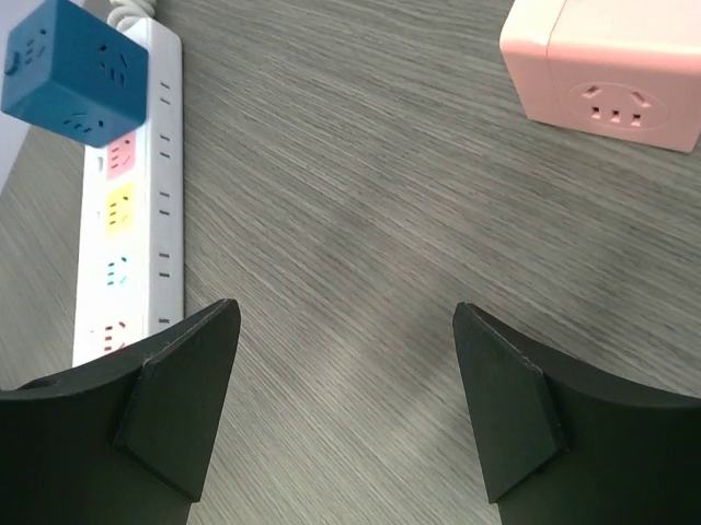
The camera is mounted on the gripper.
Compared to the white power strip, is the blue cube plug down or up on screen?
up
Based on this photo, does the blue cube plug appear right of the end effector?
no
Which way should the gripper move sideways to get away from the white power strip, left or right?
right
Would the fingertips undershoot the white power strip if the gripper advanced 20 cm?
no
